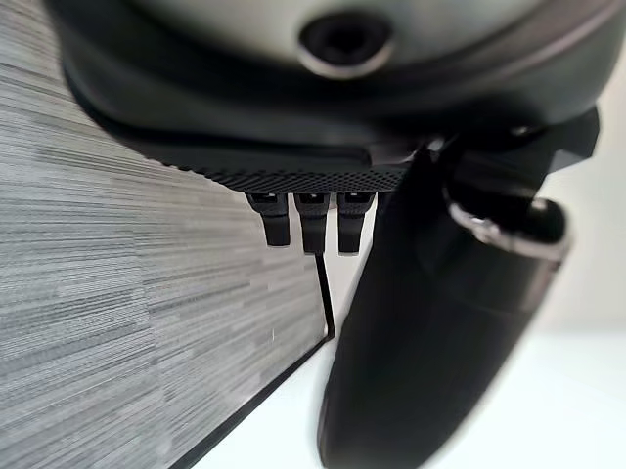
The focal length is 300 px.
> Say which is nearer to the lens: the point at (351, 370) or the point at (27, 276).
the point at (351, 370)
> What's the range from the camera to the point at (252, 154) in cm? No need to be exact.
about 7 centimeters
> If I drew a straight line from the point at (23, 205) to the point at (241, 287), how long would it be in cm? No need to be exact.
about 54 centimeters
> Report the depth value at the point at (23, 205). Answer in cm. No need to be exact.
about 51 centimeters
